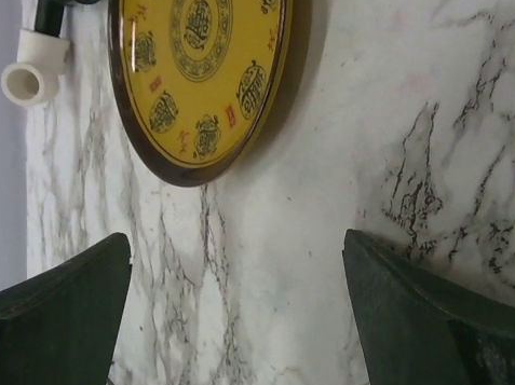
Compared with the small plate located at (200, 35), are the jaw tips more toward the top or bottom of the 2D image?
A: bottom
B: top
A
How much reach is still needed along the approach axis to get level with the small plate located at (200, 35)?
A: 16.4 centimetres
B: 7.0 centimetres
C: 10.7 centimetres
C
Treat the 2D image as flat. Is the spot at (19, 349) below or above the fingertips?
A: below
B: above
A
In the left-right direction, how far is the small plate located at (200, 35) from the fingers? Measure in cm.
1.9 centimetres to the left
